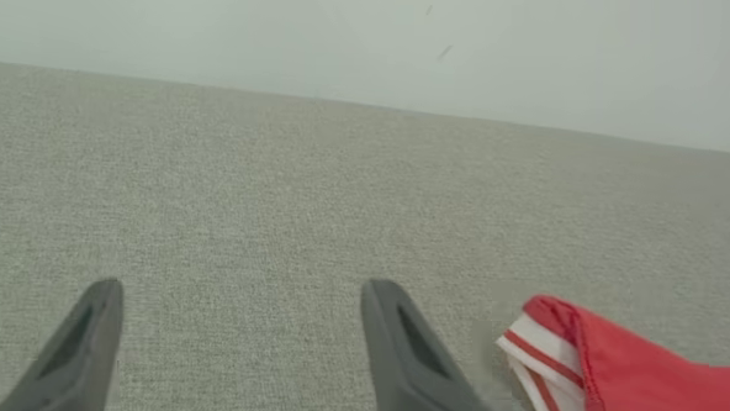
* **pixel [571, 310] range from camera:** 10.2 in
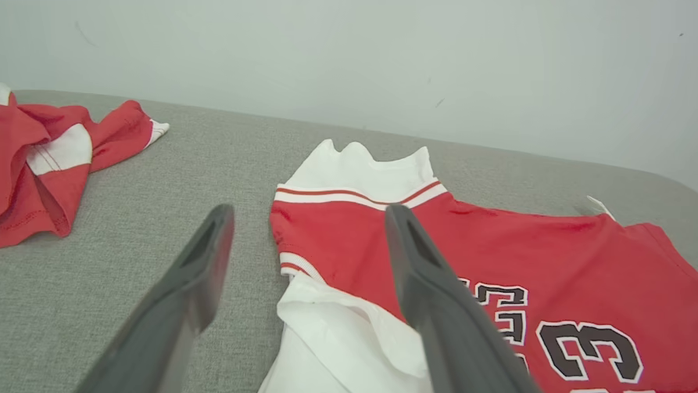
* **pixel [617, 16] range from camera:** 24.5 in
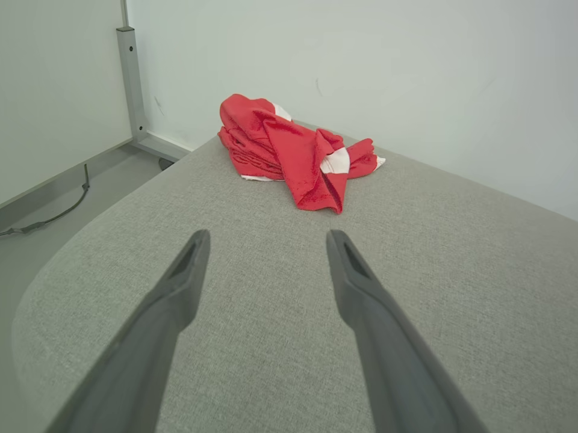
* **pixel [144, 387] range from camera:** 2.4 in
